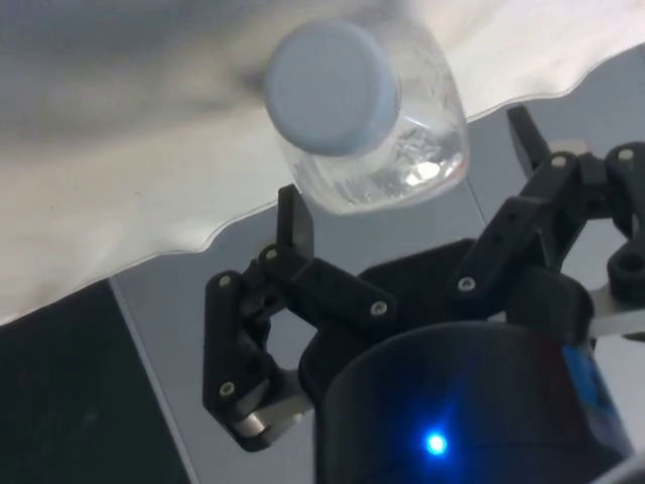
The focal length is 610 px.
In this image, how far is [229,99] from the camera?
0.234 meters

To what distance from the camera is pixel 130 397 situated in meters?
1.250

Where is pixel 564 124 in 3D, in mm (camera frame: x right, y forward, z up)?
(445, 1144, 238)

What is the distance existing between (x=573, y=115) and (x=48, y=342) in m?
1.040

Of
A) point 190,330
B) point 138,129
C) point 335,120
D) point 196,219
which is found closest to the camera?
point 335,120

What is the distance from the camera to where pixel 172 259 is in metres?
1.330

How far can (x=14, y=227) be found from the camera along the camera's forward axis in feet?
0.984

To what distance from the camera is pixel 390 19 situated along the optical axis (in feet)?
0.688

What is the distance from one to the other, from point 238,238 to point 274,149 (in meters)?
0.943

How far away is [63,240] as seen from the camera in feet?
1.264

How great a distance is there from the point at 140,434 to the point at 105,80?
3.884ft

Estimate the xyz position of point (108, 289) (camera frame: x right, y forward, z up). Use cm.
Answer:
(-46.2, 131.7, -7.9)

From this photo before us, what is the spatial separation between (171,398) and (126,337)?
0.551ft

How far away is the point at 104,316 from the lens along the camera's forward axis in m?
1.272

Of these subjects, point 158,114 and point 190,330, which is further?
point 190,330

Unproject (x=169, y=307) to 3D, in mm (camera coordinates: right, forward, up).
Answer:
(-337, 1337, -118)

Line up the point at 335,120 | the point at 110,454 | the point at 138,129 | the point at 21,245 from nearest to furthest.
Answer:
the point at 335,120 < the point at 138,129 < the point at 21,245 < the point at 110,454

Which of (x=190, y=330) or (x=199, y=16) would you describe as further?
(x=190, y=330)

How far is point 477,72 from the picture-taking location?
15.44 inches

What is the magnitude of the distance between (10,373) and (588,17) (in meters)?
0.980

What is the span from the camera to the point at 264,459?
1.330 metres

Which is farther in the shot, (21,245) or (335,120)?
(21,245)

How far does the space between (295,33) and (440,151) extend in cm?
6.7
